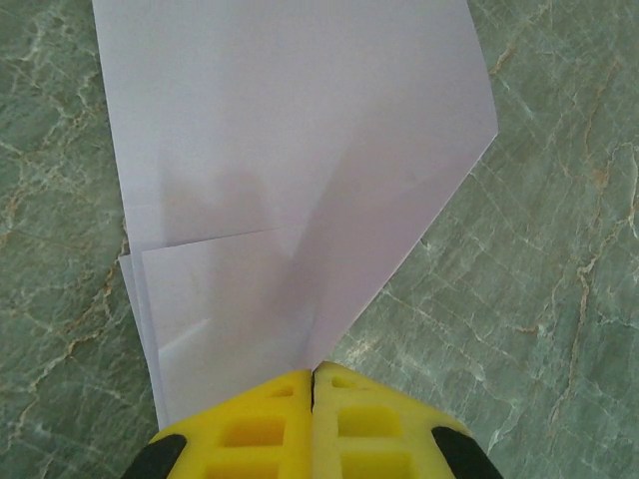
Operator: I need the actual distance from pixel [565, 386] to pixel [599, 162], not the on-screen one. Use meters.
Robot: about 0.100 m
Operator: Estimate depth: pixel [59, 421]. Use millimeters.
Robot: about 79 mm
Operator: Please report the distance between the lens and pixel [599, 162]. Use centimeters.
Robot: about 17.4 cm
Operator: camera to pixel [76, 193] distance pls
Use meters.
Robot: about 0.085 m
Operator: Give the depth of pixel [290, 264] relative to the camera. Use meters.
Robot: about 0.106 m
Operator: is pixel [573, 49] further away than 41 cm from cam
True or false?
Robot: false
